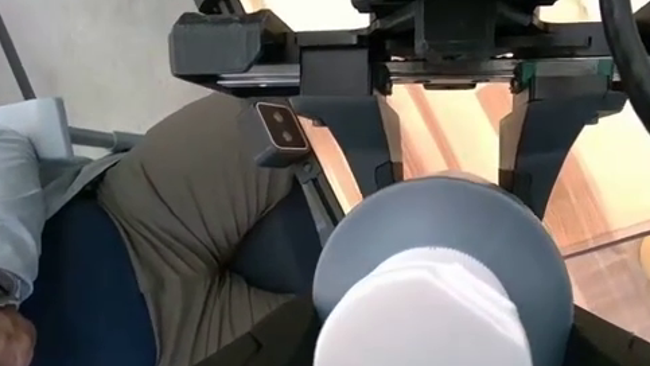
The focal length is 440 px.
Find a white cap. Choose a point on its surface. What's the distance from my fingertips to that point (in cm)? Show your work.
Where the fingertips would meet: pixel (426, 297), depth ≈ 10.9 cm
White cap: pixel (424, 363), depth ≈ 6.6 cm
Ahead = object depth - fingertip depth = 6.6 - 10.9 = -4.3 cm
Right of the fingertips ≈ -0.4 cm
Down from the fingertips ≈ 0.3 cm
Total distance = √(ahead² + right² + down²) = √((-4.3)² + (-0.4)² + 0.3²) = 4.3 cm
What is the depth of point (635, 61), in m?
0.090
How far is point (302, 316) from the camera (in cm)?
8.1
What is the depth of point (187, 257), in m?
0.516
